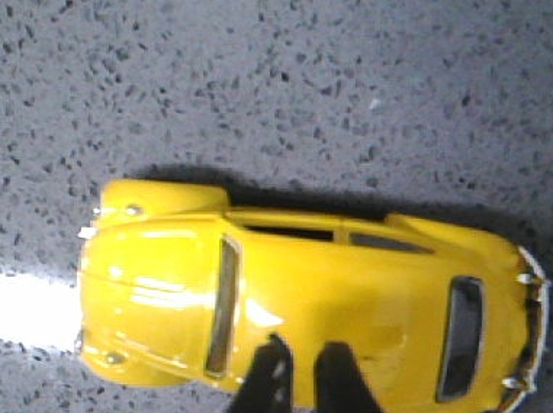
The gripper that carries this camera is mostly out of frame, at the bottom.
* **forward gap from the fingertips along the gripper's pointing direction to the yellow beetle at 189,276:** 35 millimetres
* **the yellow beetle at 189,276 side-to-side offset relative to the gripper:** left by 22 millimetres
